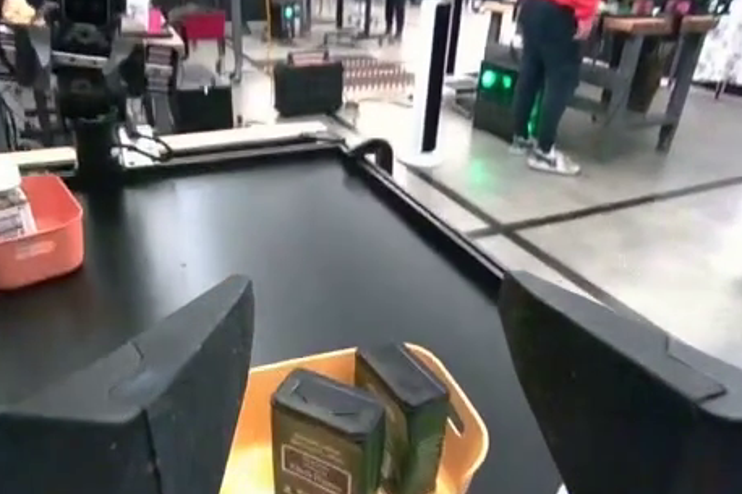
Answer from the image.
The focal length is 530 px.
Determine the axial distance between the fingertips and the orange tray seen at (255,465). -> Approx. 0.178 m.
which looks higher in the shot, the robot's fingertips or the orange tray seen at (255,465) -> The robot's fingertips.
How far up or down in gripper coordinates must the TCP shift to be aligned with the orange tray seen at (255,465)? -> Down 0.233 m.
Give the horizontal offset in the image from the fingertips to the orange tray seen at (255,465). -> Left 0.062 m.
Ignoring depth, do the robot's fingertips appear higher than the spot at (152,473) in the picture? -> Yes.
